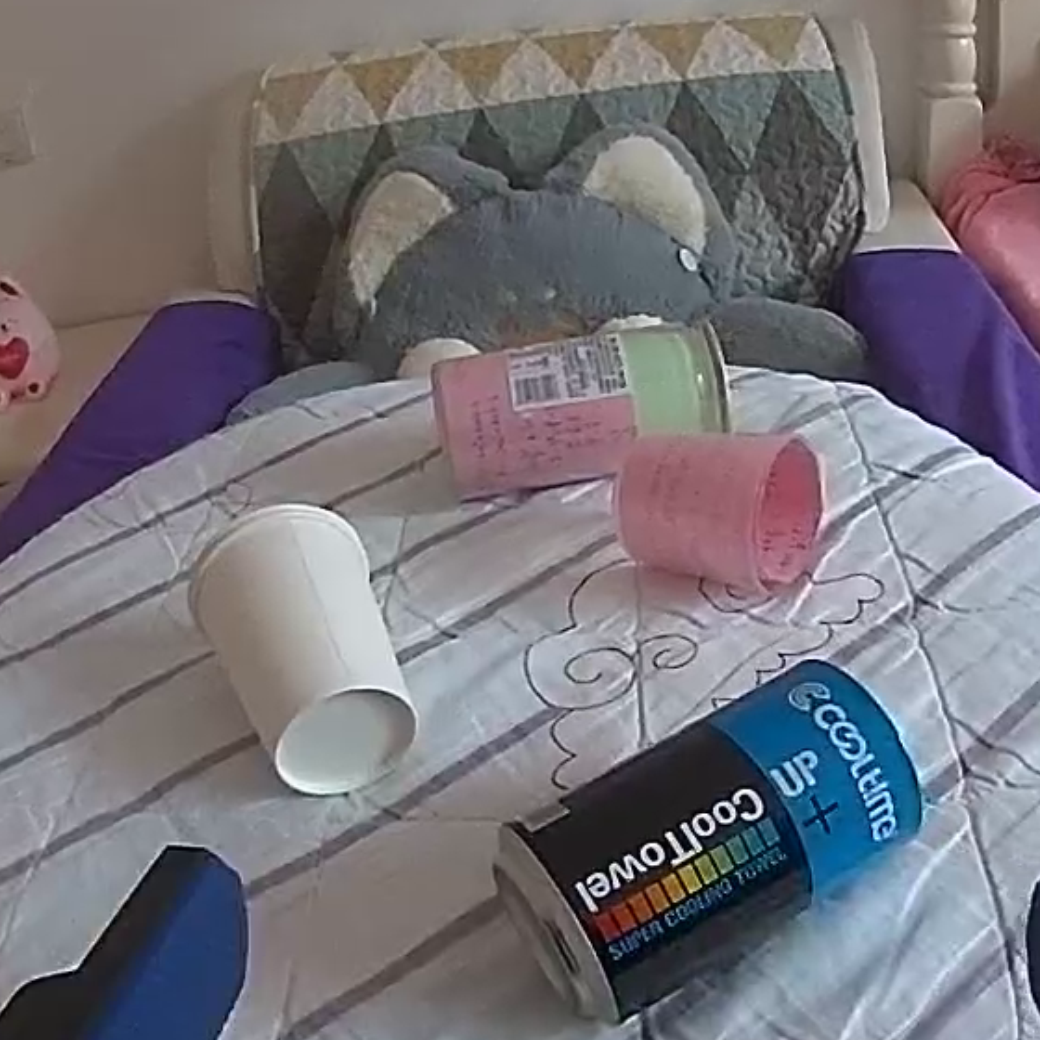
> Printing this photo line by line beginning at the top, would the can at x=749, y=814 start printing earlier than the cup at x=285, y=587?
No.
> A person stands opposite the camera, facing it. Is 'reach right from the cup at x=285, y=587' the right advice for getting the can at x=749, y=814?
No.
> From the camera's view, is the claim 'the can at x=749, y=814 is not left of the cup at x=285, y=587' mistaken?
No.
